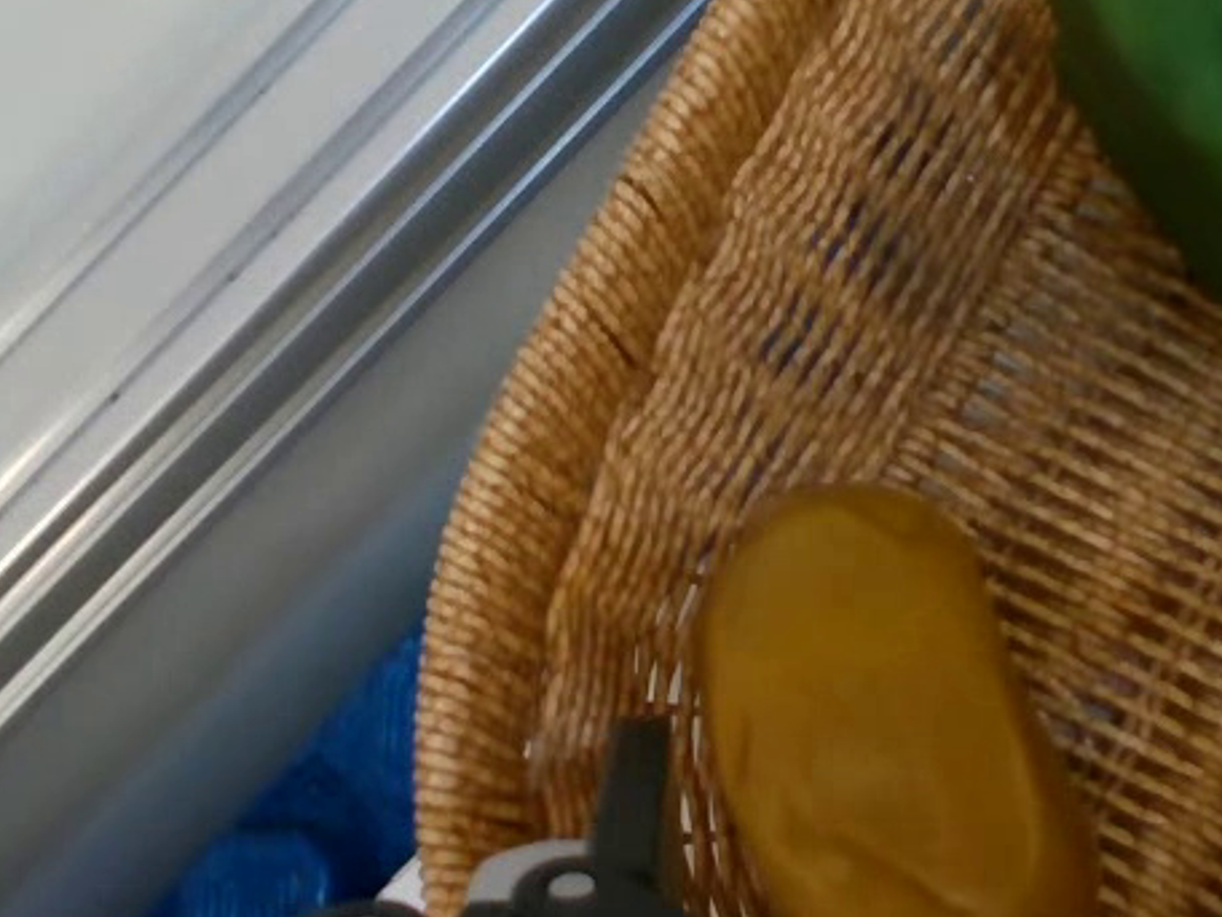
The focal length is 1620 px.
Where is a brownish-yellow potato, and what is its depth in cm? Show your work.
Pixel: (885, 752)
Endpoints: (726, 824), (1032, 709)
Span in the image = sqrt((1032 - 726)^2 + (824 - 709)^2) = 327 px
Real span ≈ 4.8 cm
Distance from the camera = focal length * real span / span in the image = 1620 * 4.8 / 327 = 23.8 cm
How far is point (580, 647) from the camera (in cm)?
26.7
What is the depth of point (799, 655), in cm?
23.8
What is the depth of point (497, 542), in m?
0.245
